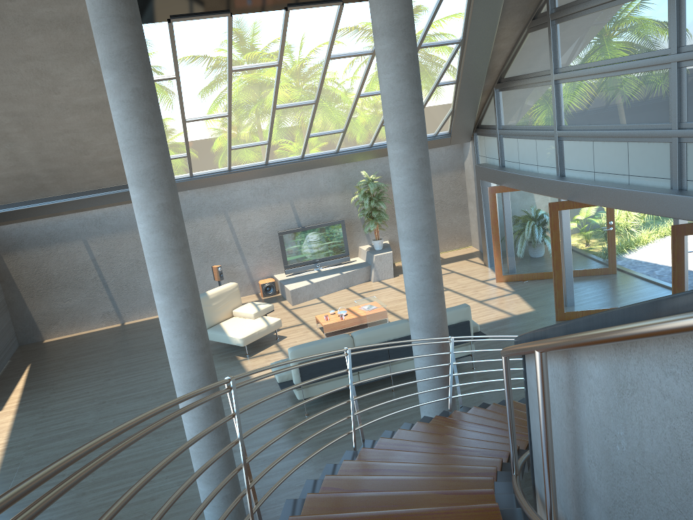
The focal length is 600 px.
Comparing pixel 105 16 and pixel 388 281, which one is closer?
pixel 105 16

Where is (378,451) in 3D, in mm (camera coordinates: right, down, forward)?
(222, 1322, 4136)

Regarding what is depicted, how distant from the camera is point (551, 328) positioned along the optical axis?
2.01 m

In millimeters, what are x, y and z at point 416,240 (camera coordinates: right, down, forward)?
(662, -182, 5670)

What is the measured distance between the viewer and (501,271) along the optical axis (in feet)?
40.0

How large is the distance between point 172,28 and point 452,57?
4799 millimetres

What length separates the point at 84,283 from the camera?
1293cm

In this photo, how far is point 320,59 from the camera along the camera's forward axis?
930 cm

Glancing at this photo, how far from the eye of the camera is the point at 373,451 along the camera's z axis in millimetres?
4153

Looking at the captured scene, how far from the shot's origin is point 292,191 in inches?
545

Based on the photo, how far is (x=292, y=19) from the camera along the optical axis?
8202 millimetres

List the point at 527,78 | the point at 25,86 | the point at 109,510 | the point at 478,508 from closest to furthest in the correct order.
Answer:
1. the point at 109,510
2. the point at 478,508
3. the point at 25,86
4. the point at 527,78

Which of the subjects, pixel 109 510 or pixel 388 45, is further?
pixel 388 45

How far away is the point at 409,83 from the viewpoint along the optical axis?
533 centimetres

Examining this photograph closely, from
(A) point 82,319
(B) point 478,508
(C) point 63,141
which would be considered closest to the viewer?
(B) point 478,508

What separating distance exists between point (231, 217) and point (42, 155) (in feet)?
14.6

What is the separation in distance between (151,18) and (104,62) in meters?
3.20

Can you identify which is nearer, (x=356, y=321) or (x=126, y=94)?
(x=126, y=94)

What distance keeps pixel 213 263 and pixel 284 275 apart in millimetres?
1637

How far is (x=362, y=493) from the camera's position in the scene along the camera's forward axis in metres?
3.10

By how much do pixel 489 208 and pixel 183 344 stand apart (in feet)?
26.7

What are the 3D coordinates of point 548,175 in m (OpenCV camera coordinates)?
(3.42, -1.44, 10.16)

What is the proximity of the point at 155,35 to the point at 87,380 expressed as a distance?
593 centimetres
